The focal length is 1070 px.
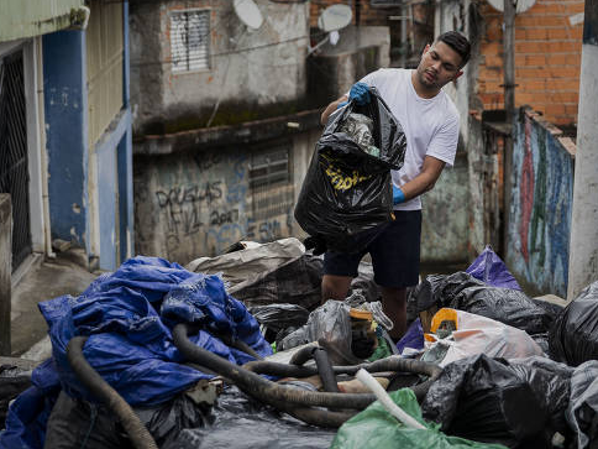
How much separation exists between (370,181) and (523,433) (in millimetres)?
1806

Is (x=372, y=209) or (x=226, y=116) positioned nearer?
(x=372, y=209)

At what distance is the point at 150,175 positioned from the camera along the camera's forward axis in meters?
19.5

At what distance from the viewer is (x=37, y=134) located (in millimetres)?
10420

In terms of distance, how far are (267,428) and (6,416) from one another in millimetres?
1089

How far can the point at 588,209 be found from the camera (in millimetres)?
7197

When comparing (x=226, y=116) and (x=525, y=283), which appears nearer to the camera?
(x=525, y=283)

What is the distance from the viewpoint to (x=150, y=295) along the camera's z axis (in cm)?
396

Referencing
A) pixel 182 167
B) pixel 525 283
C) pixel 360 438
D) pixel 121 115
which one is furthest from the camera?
pixel 182 167

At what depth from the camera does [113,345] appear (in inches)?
140

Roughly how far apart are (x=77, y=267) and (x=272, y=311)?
5.17 metres

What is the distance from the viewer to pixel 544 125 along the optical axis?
11.5 meters

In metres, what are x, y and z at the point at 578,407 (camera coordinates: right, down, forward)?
(0.92, 0.60, 3.45)

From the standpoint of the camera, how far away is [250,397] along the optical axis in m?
3.68

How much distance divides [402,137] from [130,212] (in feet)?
36.5

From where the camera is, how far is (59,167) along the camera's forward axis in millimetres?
10685

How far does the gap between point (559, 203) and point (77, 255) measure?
4920 millimetres

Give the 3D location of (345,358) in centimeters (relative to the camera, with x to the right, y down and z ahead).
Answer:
(19, 55, 436)

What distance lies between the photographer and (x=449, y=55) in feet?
16.6

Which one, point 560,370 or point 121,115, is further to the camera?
point 121,115

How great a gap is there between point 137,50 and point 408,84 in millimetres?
14220

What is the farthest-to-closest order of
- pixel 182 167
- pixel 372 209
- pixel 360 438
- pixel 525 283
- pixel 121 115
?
pixel 182 167, pixel 121 115, pixel 525 283, pixel 372 209, pixel 360 438

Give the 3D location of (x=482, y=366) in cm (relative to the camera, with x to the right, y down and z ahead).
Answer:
(60, 47, 348)
